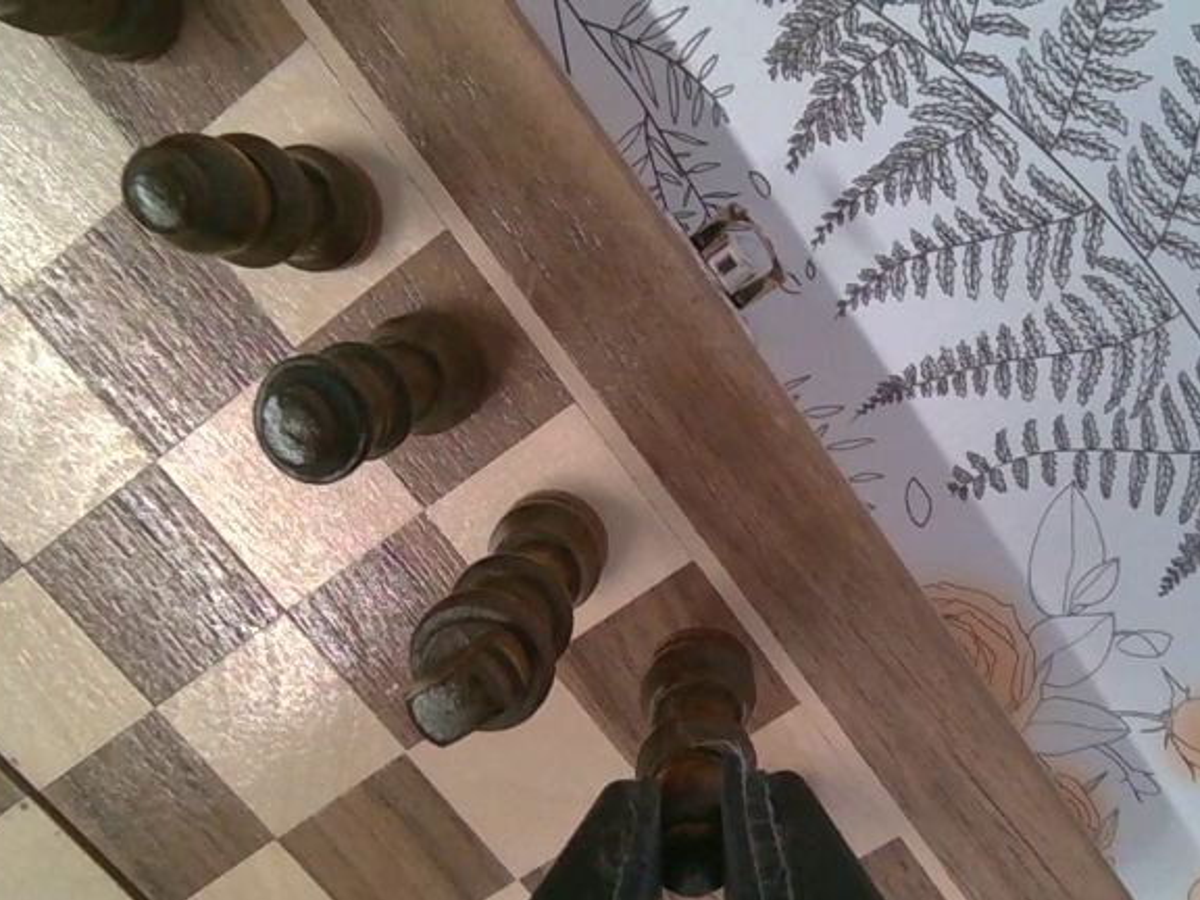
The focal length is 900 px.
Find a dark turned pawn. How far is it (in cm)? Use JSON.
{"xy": [248, 203], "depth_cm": 9.6}
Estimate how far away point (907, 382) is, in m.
0.16
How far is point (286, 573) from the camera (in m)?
0.14
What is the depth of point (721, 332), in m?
0.13
